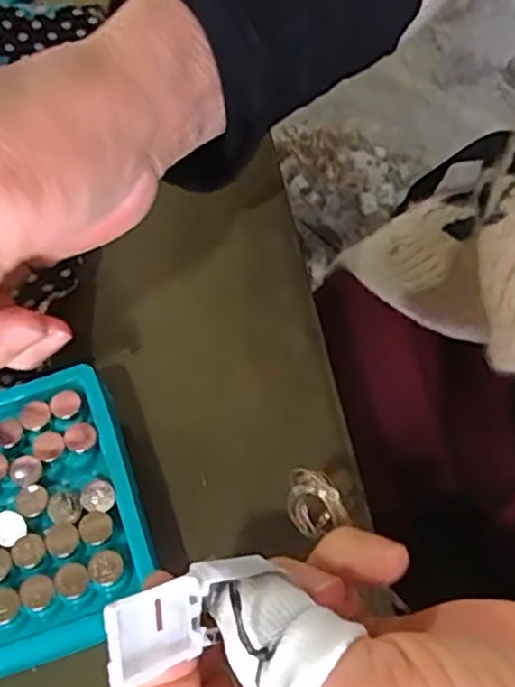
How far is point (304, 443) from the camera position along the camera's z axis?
0.902ft

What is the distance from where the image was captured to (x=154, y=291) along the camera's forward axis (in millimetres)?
316

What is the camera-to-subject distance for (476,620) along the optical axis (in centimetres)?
17.3

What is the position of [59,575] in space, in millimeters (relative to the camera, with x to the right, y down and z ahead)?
(-64, 75, 221)

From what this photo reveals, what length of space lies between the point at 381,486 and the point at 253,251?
131 millimetres

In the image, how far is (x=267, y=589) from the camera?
16.2 cm

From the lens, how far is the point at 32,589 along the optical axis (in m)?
0.219

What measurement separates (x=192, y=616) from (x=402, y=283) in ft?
0.794

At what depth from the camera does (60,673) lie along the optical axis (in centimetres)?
22.2

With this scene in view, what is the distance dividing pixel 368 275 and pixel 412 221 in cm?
4.8

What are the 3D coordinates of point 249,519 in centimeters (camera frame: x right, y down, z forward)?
(-0.3, 6.5, 25.7)

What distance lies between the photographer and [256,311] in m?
0.306

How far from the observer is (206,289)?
31.4 centimetres

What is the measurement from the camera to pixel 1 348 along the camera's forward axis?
0.751 ft

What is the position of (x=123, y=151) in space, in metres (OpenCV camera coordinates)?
(-0.041, -0.056, 0.223)
